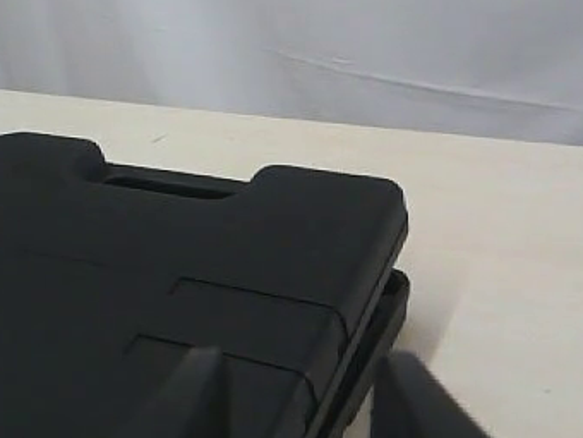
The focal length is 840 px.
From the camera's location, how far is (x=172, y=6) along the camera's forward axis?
102.1cm

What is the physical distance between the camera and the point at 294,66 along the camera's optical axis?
1.021 m

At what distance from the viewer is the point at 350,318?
378 millimetres

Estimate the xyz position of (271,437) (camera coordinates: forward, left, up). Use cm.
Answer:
(31.8, 0.7, -8.1)

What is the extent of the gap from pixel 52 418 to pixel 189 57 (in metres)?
0.766

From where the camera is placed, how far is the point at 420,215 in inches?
23.60

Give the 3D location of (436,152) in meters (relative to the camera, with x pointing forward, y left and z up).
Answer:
(0.696, -0.119, 0.055)

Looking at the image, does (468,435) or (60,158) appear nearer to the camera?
(468,435)

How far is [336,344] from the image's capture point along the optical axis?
0.368 m

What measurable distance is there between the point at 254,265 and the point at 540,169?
1.091 feet

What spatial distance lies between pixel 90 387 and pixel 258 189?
0.165m

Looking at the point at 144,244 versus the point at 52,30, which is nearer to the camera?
the point at 144,244

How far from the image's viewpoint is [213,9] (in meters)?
1.012

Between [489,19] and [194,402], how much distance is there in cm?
90.1

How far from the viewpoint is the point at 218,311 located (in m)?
0.378

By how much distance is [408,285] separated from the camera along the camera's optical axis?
479 millimetres

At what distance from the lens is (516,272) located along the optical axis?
52.9 centimetres

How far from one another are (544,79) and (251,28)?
344mm

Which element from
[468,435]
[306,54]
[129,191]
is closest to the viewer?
[468,435]

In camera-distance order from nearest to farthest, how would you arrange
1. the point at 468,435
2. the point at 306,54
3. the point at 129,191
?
the point at 468,435 < the point at 129,191 < the point at 306,54

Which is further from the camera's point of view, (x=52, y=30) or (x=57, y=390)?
(x=52, y=30)

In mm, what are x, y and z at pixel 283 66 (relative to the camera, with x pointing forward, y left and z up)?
(1024, 9, 186)

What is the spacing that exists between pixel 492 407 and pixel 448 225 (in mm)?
185
